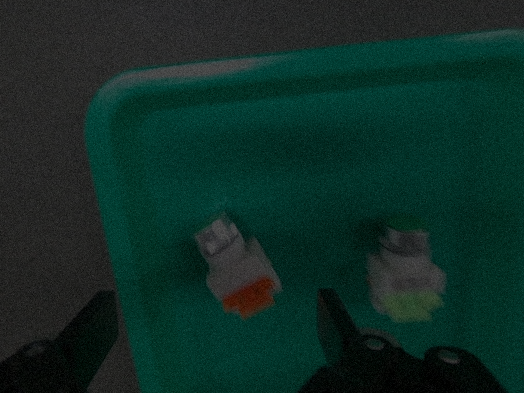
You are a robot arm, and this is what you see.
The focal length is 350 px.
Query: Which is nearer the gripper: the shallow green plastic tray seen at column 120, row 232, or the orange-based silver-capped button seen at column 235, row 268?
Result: orange-based silver-capped button
